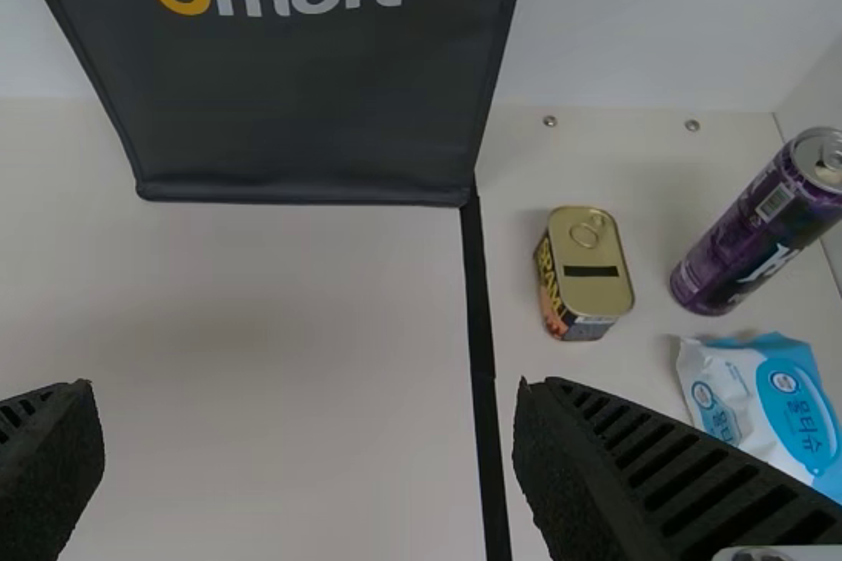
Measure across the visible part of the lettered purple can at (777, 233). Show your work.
Physical span ≈ 5.5 cm
Edges: (738, 197), (799, 253)
Span in pixels = √((799 − 738)² + (253 − 197)²) = 83 px
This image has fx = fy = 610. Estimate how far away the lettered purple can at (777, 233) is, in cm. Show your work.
Distance from the camera = focal length × physical span ÷ span in pixels = 610 × 5.5 ÷ 83 = 40.4 cm
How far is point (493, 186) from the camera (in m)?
0.553
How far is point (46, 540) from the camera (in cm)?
9.2
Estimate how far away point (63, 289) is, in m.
0.500
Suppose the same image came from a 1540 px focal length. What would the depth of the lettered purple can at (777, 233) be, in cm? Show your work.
Distance from the camera = focal length × physical span ÷ span in pixels = 1540 × 5.5 ÷ 83 = 102.0 cm
